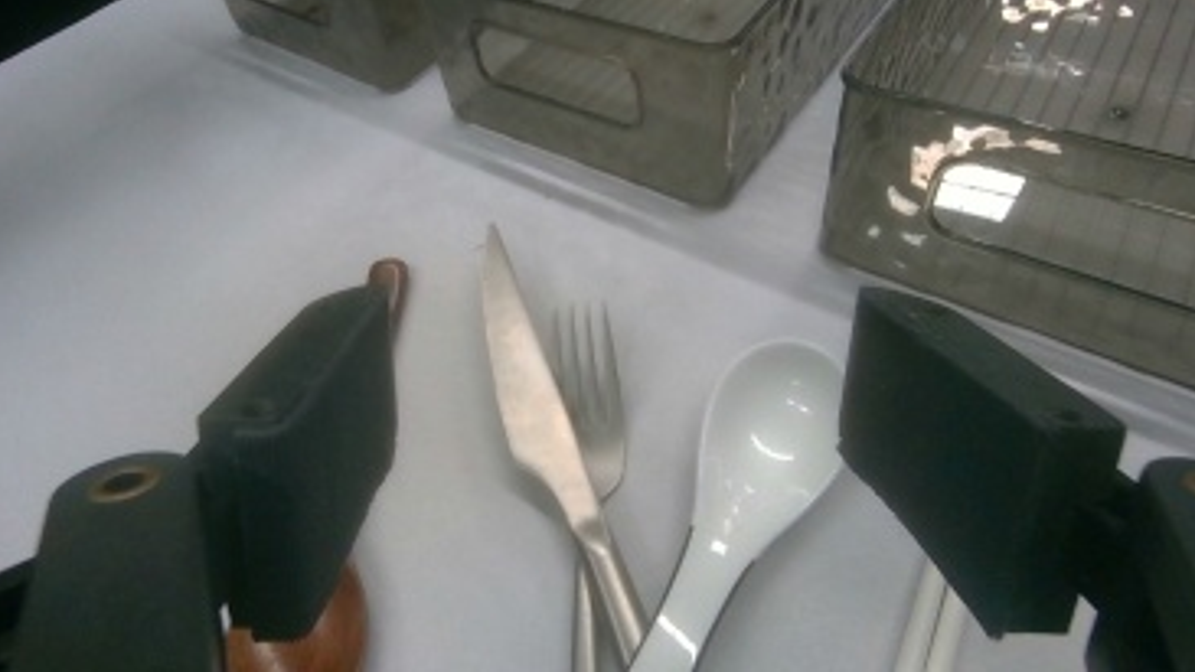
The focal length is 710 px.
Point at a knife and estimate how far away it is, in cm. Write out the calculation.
Location: (527, 380)
Edges: (518, 461), (576, 439)
Apparent size = sqrt((576 - 518)^2 + (461 - 439)^2) = 62 px
Actual size ≈ 1.9 cm
Depth = focal length * actual size / apparent size = 710 * 1.9 / 62 = 21.8 cm
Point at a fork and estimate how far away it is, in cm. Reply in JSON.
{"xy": [592, 370], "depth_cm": 24.6}
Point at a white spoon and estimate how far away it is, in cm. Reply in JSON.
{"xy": [752, 455], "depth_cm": 20.6}
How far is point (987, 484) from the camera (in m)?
0.072
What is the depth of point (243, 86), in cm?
40.4
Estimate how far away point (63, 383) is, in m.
0.278
